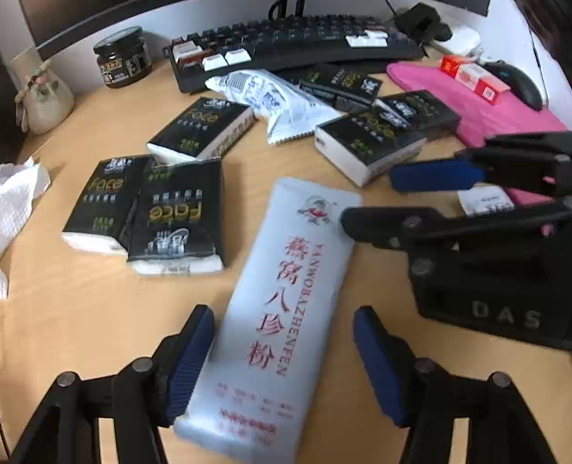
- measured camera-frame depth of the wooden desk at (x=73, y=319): 119 millimetres
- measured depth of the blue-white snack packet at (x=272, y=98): 180 millimetres
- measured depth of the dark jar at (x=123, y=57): 233 millimetres
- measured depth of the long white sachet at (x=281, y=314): 117 millimetres
